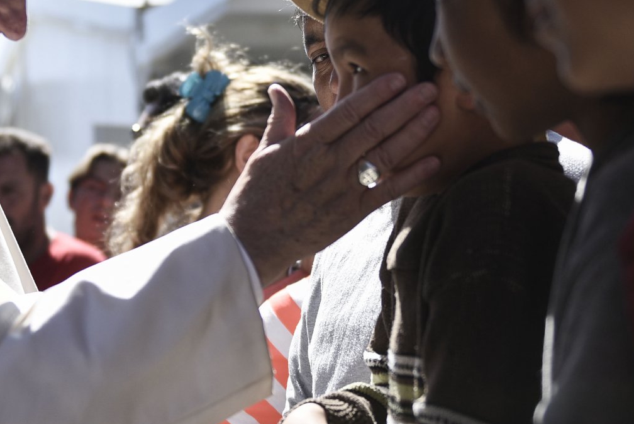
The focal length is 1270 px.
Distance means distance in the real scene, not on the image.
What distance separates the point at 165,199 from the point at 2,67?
65.8 feet

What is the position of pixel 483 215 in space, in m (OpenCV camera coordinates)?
(0.24, 0.00, 1.89)

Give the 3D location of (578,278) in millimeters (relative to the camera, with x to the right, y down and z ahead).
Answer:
(284, 71, 1404)

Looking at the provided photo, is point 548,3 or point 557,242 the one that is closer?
point 548,3

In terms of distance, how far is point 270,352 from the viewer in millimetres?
2858

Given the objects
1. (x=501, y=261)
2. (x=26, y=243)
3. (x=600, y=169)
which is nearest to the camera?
(x=600, y=169)

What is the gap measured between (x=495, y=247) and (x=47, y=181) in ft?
19.6

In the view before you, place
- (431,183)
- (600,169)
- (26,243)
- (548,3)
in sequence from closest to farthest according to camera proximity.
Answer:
(548,3) < (600,169) < (431,183) < (26,243)

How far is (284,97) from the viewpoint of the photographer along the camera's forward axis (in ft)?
8.06

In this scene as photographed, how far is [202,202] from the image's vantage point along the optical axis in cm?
471

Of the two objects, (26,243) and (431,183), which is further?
(26,243)

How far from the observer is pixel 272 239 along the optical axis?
7.84 feet

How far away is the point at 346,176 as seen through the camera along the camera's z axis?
2281mm

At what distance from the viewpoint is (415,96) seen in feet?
7.15

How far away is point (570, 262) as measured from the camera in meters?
1.45

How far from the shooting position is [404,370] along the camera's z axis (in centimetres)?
195

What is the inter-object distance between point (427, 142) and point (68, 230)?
15.7 meters

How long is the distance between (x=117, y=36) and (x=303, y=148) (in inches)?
501

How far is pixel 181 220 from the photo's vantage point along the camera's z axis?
4868mm

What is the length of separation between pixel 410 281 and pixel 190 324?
0.53 metres

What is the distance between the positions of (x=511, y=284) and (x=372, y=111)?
546 millimetres

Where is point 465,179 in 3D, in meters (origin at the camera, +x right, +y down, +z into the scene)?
(0.23, -0.05, 1.98)

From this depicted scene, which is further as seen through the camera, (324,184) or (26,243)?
(26,243)
